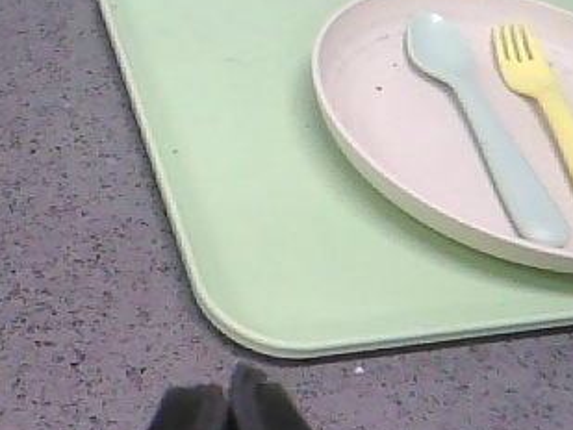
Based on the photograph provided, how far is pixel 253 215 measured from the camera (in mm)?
368

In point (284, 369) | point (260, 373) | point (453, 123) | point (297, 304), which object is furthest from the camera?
point (453, 123)

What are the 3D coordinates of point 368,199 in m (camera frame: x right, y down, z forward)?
(0.035, -0.007, 0.390)

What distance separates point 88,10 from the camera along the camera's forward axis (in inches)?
17.70

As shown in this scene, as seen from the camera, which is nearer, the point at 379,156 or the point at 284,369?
the point at 284,369

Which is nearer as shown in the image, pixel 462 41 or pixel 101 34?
pixel 101 34

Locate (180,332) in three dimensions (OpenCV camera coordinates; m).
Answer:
(-0.037, 0.042, 0.318)

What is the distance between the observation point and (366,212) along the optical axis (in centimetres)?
38.4

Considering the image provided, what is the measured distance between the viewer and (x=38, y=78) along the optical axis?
40.3 centimetres

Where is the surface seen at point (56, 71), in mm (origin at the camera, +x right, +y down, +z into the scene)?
(-105, -65, 409)

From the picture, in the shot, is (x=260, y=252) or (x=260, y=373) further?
(x=260, y=252)

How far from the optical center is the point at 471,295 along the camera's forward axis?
363 millimetres

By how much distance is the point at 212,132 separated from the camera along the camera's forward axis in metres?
0.40

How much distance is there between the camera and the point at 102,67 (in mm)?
419

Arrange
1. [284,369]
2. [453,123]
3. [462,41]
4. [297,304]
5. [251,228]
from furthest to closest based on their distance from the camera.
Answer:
[462,41]
[453,123]
[251,228]
[297,304]
[284,369]

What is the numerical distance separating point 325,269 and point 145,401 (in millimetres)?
95

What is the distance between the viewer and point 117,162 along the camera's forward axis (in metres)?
0.37

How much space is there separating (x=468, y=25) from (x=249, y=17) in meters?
0.12

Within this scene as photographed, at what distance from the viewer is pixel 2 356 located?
0.29m

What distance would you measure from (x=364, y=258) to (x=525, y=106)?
0.487 ft

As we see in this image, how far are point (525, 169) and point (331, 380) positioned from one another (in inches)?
5.86

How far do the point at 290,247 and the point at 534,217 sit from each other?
10.6 cm

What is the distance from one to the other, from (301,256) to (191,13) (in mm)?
170
